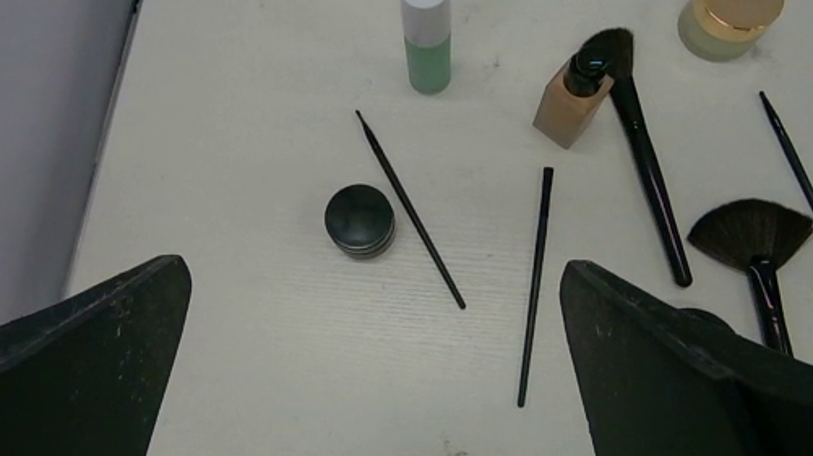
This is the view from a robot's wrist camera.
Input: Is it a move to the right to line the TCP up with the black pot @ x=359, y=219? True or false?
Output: False.
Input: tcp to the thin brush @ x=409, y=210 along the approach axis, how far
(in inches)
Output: 7.6 in.
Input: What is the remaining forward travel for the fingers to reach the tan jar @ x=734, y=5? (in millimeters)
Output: 287 mm.
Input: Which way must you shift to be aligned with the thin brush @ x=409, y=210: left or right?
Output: Right.
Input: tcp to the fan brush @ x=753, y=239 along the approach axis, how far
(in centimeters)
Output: 16.1 cm.
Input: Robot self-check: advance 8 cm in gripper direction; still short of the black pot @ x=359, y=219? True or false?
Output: True.
